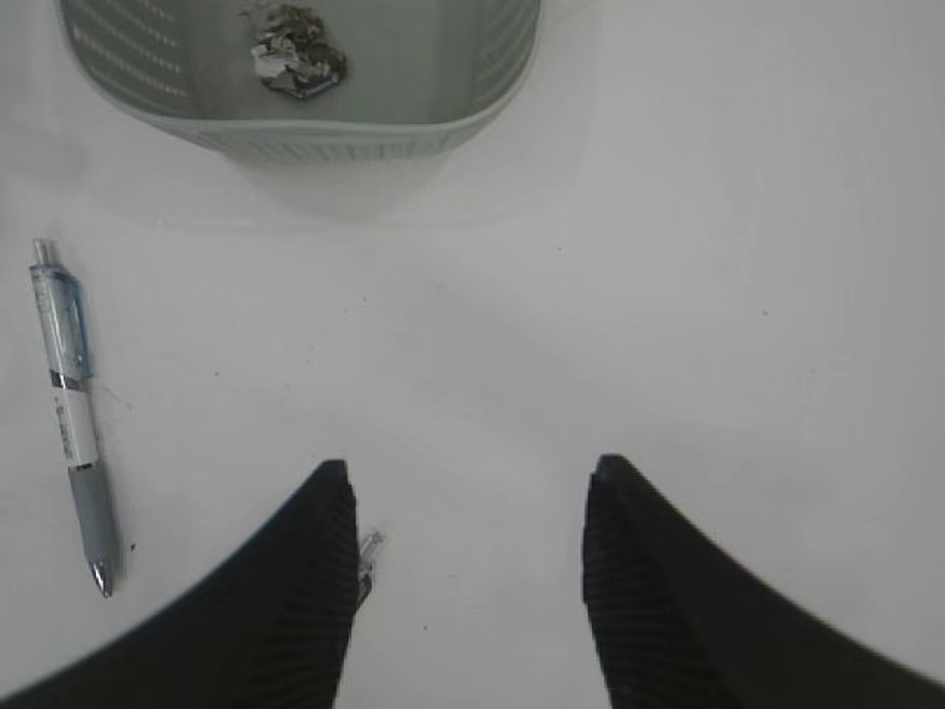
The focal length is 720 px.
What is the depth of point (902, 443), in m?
0.34
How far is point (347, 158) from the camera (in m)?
0.29
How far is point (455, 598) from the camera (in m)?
0.32
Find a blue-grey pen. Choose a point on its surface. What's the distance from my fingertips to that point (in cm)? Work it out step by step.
Where the fingertips would meet: at (468, 478), depth ≈ 12.1 cm
Blue-grey pen: at (71, 414), depth ≈ 29.7 cm
Ahead = object depth - fingertip depth = 29.7 - 12.1 = 17.6 cm
Right of the fingertips ≈ -16.3 cm
Down from the fingertips ≈ 1.0 cm
Straight-line distance = √(ahead² + right² + down²) = √(17.6² + (-16.3)² + 1.0²) = 24.0 cm
